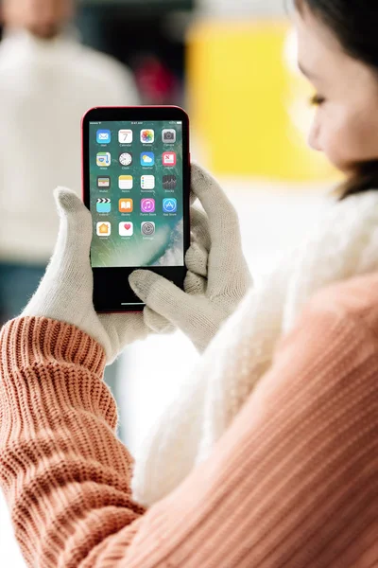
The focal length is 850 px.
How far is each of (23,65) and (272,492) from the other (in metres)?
2.00

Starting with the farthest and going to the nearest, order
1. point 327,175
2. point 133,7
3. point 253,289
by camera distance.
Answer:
point 133,7, point 327,175, point 253,289

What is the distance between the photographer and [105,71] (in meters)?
2.38

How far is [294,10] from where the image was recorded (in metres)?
0.56

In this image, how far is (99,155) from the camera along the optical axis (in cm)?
86

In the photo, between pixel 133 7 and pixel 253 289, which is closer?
pixel 253 289

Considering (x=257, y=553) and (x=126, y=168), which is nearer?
(x=257, y=553)

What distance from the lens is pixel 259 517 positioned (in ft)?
1.57

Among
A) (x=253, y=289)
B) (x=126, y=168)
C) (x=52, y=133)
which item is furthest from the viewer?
(x=52, y=133)

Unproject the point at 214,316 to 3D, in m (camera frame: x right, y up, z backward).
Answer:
(0.02, -0.03, -0.82)

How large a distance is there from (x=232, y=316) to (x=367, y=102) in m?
0.16

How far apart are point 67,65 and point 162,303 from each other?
1641 mm

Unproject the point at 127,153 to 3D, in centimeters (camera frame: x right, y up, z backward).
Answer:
(-6, 13, -86)

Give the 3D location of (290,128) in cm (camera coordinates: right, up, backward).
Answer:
(50, 77, -418)

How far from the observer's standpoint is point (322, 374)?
0.47 metres

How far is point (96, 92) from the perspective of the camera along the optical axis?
2.28m

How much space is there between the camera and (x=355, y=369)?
1.54 ft

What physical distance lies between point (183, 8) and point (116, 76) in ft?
8.90

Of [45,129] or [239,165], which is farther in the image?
[239,165]

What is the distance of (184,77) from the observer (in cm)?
529

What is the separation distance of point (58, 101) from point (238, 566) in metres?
1.91

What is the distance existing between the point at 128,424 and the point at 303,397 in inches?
65.6

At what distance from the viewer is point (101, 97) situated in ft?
7.48
